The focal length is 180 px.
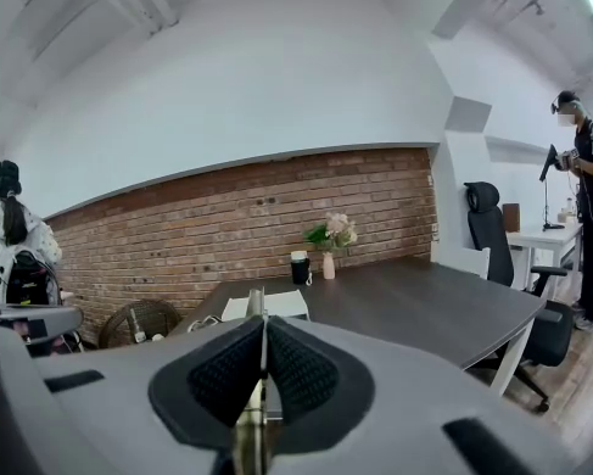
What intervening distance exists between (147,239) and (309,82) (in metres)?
1.411

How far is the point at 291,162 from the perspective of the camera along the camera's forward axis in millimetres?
1015

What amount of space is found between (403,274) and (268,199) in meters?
0.808

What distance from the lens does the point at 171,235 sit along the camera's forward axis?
3.288 feet

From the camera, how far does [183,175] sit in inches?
35.45

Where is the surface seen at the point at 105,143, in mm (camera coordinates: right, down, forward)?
(-1300, -649, 763)

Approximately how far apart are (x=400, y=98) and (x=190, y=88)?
1.264 metres

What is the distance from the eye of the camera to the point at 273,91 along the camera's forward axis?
0.830 meters

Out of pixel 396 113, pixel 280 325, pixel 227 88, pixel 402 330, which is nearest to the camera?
pixel 280 325

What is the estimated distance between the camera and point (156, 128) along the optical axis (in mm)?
796

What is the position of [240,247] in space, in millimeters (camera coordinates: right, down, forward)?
(-325, 63, 1040)

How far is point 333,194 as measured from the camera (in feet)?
3.442

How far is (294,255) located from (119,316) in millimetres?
1161

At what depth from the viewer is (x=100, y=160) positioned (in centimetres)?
77.4

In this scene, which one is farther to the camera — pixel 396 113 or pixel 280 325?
pixel 396 113

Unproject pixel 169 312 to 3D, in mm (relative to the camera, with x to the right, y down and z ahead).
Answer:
(-763, 480, 933)

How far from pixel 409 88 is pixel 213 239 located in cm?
154.8

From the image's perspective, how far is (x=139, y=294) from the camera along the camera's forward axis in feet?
3.339

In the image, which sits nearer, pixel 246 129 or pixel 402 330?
pixel 402 330

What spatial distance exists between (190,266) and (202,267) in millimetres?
85

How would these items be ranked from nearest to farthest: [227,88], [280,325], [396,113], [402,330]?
1. [280,325]
2. [402,330]
3. [227,88]
4. [396,113]

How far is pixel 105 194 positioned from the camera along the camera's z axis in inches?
31.93
